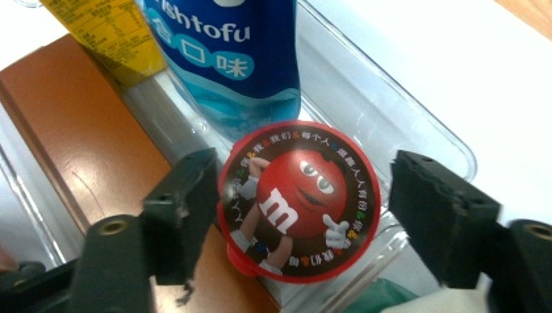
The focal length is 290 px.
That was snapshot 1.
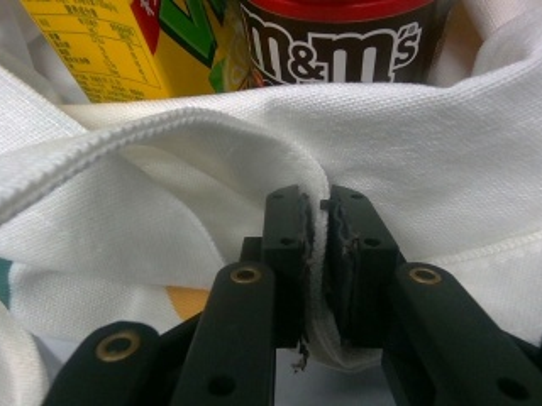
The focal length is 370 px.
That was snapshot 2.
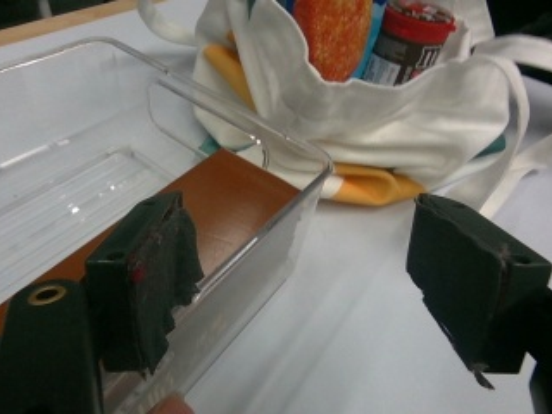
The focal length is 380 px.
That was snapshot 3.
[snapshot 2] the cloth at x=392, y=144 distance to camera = 9.7 centimetres
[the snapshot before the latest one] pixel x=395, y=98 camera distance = 9.2 centimetres
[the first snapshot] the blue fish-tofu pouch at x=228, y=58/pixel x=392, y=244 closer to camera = The blue fish-tofu pouch at x=228, y=58
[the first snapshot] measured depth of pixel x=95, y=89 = 14.6 centimetres
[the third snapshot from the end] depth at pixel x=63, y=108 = 14.2 centimetres
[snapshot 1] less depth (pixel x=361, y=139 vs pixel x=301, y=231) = Pixel x=301, y=231
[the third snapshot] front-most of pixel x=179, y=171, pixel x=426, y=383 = Pixel x=426, y=383
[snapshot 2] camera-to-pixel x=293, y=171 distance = 9.1 centimetres
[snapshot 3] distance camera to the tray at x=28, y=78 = 19.6 centimetres
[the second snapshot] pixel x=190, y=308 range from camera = 9.9 centimetres
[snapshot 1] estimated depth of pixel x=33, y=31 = 23.0 centimetres
